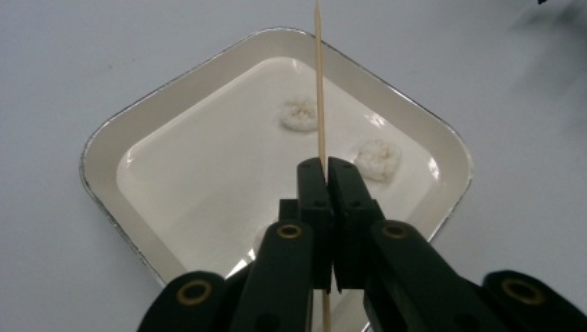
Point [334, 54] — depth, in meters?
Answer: 0.183 m or so.
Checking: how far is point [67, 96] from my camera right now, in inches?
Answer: The camera is 7.0 in from point [67, 96].
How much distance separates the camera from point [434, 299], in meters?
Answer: Approximately 0.051 m.
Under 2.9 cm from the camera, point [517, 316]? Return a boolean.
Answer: False
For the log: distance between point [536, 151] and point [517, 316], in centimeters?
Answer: Estimated: 17.1 cm.
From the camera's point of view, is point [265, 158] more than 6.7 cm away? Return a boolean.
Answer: True
